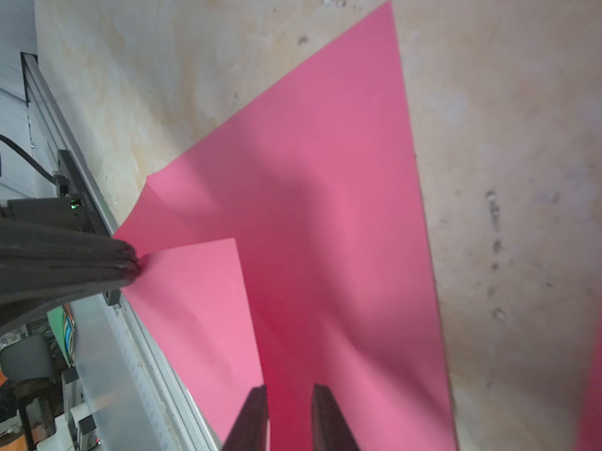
What's the sideways correction so the jaws line up with the pink paper located at (300, 181), in cm? 0.3 cm to the right.
What's the remaining forward stroke to the pink paper located at (300, 181), in cm? Approx. 4.6 cm.
